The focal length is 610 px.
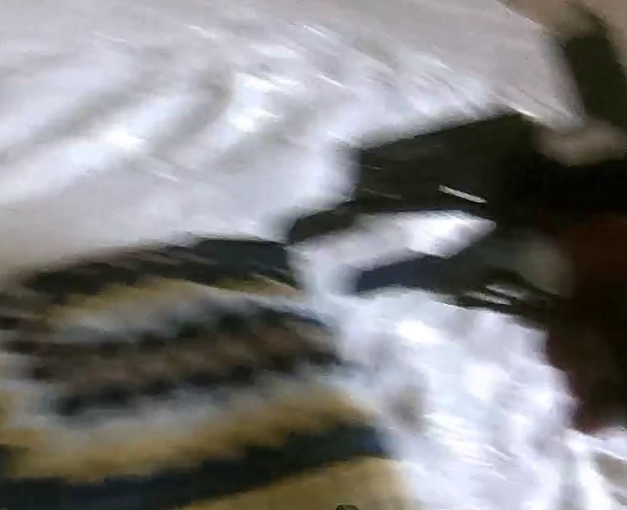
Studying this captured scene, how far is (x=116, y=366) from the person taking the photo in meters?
0.227

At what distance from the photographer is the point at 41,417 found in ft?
0.650

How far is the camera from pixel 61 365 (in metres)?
0.218

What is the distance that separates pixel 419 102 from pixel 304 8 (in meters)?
0.255

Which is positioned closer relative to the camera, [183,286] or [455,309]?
[183,286]

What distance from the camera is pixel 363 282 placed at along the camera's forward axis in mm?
317

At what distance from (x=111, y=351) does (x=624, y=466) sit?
0.347 m

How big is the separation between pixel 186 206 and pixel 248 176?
67mm

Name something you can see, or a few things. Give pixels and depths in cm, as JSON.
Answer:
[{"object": "small knitted garment", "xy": [129, 392], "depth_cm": 22.0}]

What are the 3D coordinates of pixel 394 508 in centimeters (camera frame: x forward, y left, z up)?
(22.8, -3.5, -9.8)

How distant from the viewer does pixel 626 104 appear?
241mm

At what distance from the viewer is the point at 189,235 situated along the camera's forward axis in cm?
36.8

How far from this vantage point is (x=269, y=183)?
442mm

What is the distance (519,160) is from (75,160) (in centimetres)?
28.4

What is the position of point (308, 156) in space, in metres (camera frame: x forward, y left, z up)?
(0.493, 0.002, 0.080)

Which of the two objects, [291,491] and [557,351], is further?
[557,351]

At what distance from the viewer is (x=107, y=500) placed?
0.187 metres

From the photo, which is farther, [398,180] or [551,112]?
[551,112]
